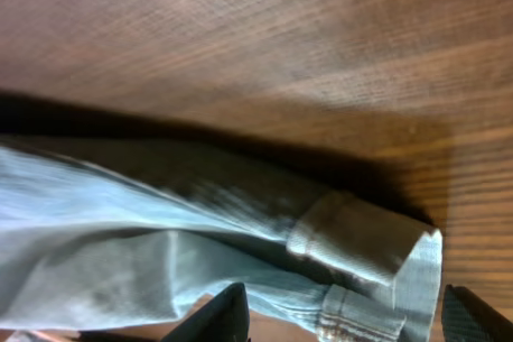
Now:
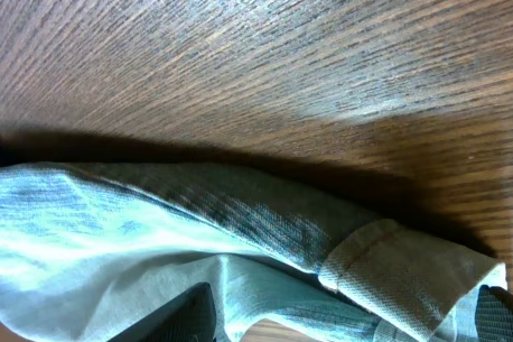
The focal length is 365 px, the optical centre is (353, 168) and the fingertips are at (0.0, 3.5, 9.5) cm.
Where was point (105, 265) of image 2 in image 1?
[37, 239]
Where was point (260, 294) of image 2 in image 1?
[213, 265]
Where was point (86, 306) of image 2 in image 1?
[12, 282]
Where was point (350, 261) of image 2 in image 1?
[318, 226]
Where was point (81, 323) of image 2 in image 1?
[6, 299]
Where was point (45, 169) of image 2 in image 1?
out of view
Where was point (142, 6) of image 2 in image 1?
out of view
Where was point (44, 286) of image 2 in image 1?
out of view
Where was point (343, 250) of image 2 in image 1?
[310, 217]
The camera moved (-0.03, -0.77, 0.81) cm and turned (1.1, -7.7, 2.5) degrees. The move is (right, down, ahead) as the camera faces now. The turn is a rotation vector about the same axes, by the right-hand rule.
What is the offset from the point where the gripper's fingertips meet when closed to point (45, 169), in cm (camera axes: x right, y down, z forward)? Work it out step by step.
Match in image 1: out of view, so can't triangulate
Estimated depth ≈ 14.8 cm
Right of the camera ≈ -12.7 cm
Down from the camera ≈ 0.1 cm
Offset = (right, down, depth) - fingertips = (-12.7, 0.1, 14.8) - (0.0, 3.5, 9.5) = (-12.7, -3.4, 5.3) cm
If I closed now, would that point be between the fingertips? no
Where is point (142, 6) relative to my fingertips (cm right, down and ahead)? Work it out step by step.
Match in image 1: out of view, so can't triangulate
Estimated depth ≈ 9.5 cm
Right of the camera = (x - centre x) · depth / focal length = (142 - 353) · 9.5 / 365 = -5.5 cm
Down from the camera = (y - centre y) · depth / focal length = (6 - 168) · 9.5 / 365 = -4.2 cm
Offset = (right, down, depth) - fingertips = (-5.5, -4.2, 9.5) - (0.0, 3.5, 9.5) = (-5.5, -7.7, 0.0) cm
If I closed now, would that point be between the fingertips? no
